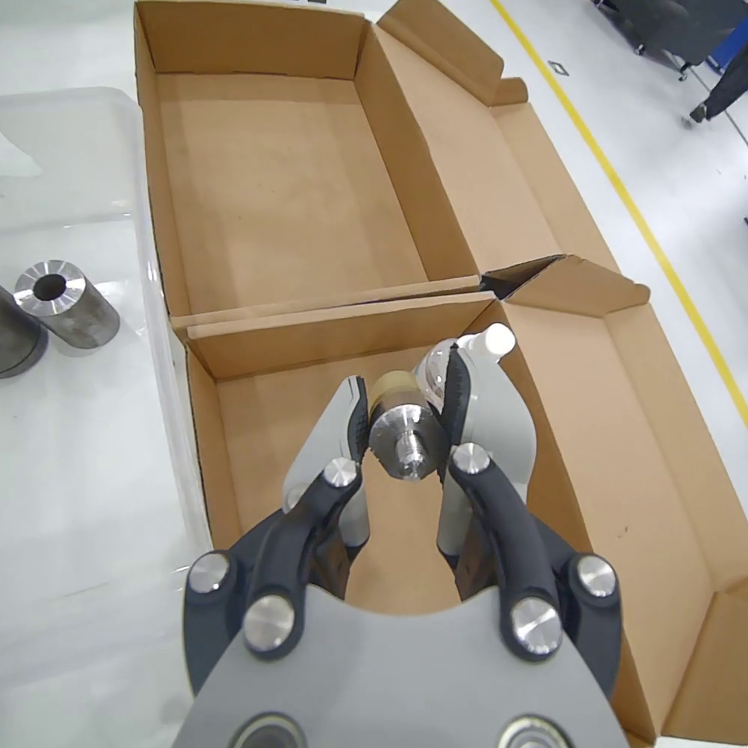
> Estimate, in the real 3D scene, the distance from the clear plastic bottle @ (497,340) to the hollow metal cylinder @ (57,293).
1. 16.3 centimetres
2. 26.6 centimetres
2
